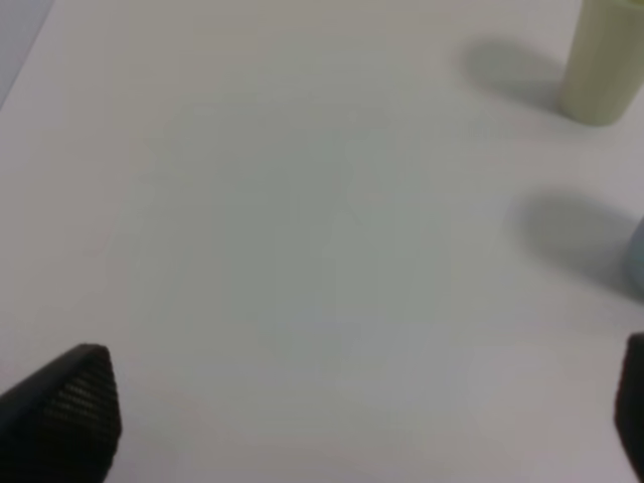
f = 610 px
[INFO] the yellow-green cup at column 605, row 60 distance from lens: 385 millimeters
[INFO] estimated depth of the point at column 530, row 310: 353 millimeters
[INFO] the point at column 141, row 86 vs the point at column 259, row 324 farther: the point at column 141, row 86
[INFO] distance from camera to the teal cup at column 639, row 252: 347 millimeters
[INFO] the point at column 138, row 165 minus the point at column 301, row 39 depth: -80 millimeters
